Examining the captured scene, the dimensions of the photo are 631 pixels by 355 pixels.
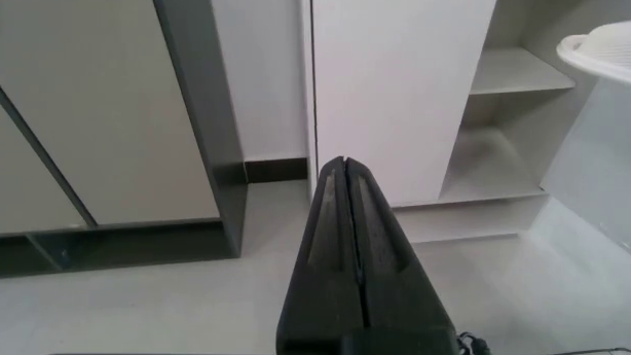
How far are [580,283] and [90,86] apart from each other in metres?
0.851

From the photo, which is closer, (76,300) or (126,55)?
(126,55)

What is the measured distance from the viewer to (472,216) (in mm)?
685

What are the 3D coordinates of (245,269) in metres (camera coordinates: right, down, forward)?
(-0.136, 0.178, 0.653)

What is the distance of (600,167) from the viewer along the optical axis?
50.8cm

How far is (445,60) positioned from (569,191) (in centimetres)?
34.2

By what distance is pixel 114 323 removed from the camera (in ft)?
1.895

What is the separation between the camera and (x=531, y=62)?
58.5 cm

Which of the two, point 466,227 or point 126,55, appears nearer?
point 126,55

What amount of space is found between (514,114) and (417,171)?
29.6 cm

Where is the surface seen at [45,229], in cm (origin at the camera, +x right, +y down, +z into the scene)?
(-45.4, 8.8, 56.3)

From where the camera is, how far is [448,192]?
2.020 ft

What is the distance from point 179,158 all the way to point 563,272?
71.7 cm

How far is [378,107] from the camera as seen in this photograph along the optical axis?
1.557 feet

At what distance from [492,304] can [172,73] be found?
0.628 metres

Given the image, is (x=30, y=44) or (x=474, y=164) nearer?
(x=30, y=44)

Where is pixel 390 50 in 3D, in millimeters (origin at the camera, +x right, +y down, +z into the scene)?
(94, -159, 425)

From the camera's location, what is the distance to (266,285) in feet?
2.050

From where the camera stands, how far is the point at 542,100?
604 mm

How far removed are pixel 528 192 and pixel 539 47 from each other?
26.4 cm

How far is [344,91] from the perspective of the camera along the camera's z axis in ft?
1.488
